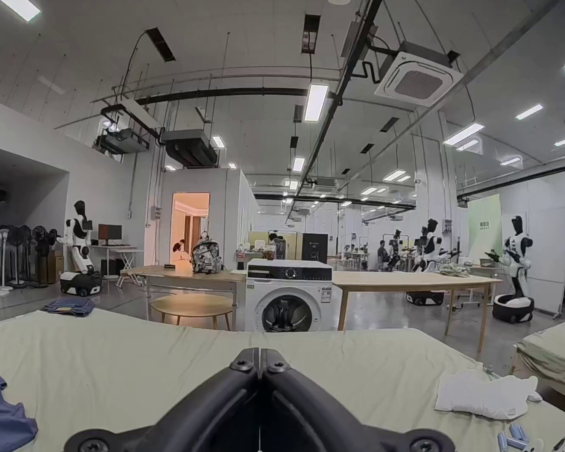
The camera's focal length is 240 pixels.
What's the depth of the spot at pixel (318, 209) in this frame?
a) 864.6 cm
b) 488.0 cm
a
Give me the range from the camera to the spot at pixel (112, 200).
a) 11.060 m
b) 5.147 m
b
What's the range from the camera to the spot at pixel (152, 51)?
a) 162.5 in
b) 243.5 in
a
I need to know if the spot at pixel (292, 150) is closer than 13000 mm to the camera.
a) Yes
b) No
a
